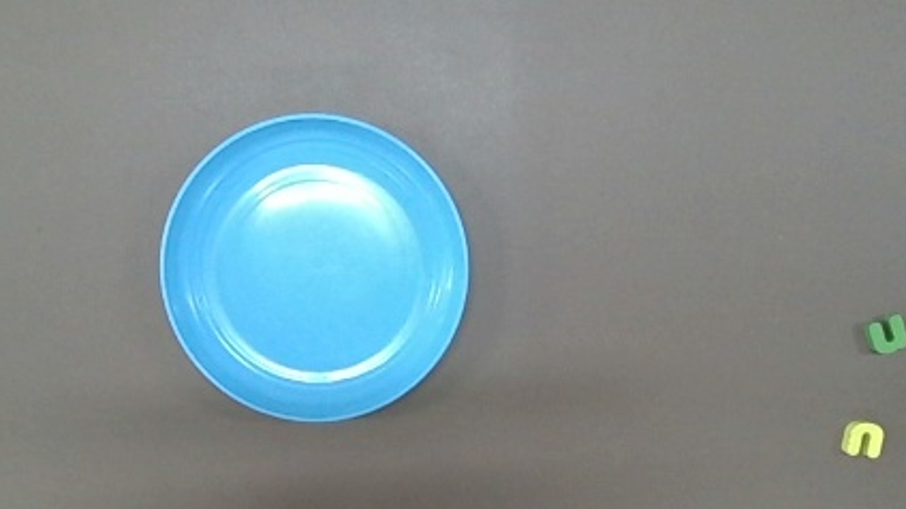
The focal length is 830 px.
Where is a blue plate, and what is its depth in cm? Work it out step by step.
Location: (315, 251)
Endpoints: (314, 114), (314, 420)
Size in the image = 420 - 114 = 306 px
Real size ≈ 19.7 cm
Distance from the camera = focal length * real size / size in the image = 830 * 19.7 / 306 = 53.4 cm
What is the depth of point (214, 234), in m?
0.54
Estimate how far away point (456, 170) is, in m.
0.55
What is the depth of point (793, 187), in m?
0.55
